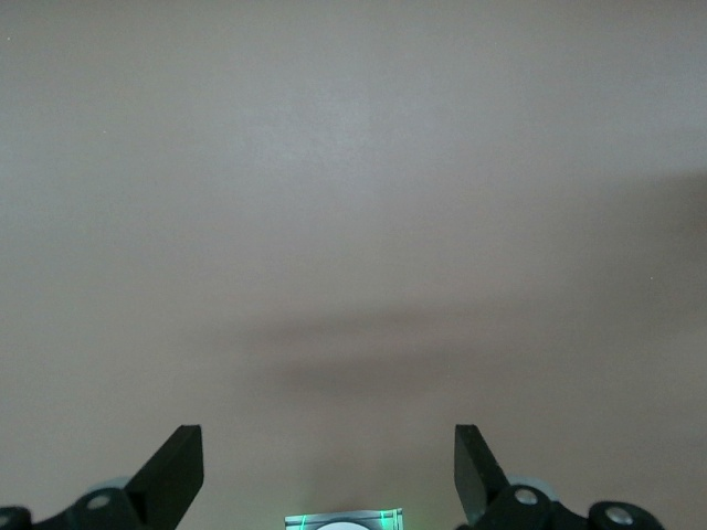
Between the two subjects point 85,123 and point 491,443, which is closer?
point 85,123

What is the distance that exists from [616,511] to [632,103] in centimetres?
68.1

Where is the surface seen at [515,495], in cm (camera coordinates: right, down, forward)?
(3.9, 5.5, 10.4)

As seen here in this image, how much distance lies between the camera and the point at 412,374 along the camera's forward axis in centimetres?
67.4

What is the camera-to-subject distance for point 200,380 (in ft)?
2.200

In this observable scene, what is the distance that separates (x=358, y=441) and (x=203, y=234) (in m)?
0.406

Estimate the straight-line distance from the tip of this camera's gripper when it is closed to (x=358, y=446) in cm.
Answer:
57.5

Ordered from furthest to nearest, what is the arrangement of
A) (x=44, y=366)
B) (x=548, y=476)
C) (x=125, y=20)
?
(x=548, y=476) > (x=44, y=366) > (x=125, y=20)

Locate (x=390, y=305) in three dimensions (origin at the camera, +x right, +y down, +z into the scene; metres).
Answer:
(0.051, 0.054, 0.655)

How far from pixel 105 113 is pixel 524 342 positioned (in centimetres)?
70.6

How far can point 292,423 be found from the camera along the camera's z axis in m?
0.685

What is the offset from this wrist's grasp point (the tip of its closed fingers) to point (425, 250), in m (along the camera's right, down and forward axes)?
(0.113, -0.092, 0.477)

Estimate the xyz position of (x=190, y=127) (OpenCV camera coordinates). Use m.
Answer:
(-0.236, -0.202, 0.606)

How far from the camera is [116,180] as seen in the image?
616mm

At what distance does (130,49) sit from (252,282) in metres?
0.364

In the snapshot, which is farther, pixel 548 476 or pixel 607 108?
pixel 548 476

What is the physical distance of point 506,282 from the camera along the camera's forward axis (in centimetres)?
65.1

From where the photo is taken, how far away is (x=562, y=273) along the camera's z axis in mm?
650

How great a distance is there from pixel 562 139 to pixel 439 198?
0.646ft

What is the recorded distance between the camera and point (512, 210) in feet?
2.077

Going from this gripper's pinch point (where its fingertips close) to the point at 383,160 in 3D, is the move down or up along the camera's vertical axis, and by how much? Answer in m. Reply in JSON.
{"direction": "up", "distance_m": 0.220}

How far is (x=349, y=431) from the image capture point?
2.259ft

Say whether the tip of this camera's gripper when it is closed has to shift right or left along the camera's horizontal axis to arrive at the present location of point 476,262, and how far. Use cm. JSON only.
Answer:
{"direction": "right", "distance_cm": 19.1}

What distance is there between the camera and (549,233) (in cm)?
64.0

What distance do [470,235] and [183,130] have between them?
1.448ft

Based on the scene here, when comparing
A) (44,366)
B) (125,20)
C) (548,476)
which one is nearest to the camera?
(125,20)
